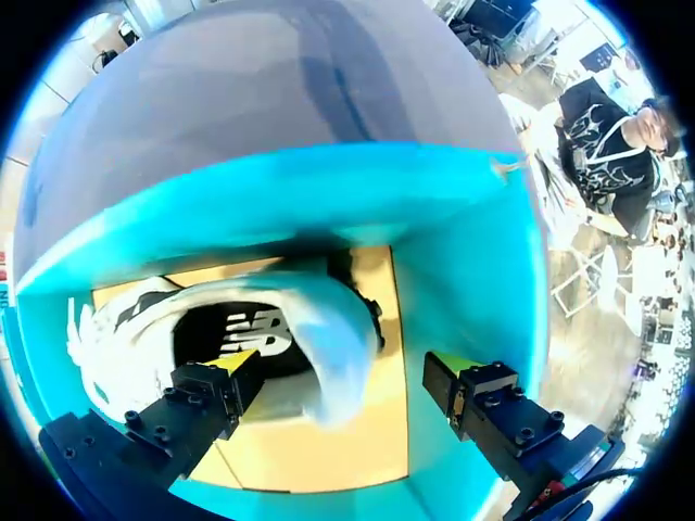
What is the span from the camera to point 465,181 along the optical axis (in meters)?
0.06

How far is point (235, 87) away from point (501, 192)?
0.28m

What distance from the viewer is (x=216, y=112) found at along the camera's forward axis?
0.584ft

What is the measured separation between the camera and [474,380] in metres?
0.06

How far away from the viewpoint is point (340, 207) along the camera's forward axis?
79mm

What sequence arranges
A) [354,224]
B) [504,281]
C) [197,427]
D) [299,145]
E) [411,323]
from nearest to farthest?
[197,427] → [504,281] → [354,224] → [411,323] → [299,145]

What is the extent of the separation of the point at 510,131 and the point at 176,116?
0.44m

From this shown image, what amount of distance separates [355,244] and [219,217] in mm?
110

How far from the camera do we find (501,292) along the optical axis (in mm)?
71

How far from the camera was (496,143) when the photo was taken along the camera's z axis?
0.21 m

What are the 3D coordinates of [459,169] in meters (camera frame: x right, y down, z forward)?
(0.032, -0.027, 0.055)

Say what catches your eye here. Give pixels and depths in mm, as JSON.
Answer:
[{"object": "cardboard floor", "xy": [327, 457], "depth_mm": 176}]

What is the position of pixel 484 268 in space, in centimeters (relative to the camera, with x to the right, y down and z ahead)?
(5.5, 0.1, 7.9)

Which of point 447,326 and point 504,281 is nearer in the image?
point 504,281

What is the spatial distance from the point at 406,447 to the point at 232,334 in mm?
214

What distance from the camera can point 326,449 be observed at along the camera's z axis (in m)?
0.18

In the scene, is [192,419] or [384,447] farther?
[384,447]

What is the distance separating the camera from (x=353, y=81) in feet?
0.64
